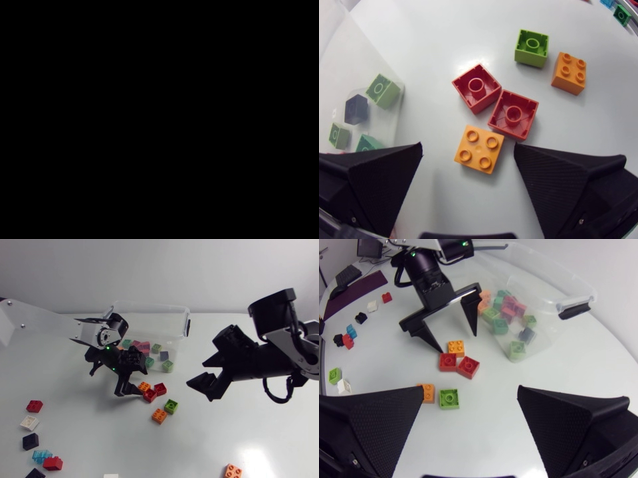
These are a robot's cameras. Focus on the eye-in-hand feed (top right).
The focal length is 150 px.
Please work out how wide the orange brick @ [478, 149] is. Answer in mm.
31 mm.
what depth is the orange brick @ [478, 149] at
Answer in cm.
11.2 cm.
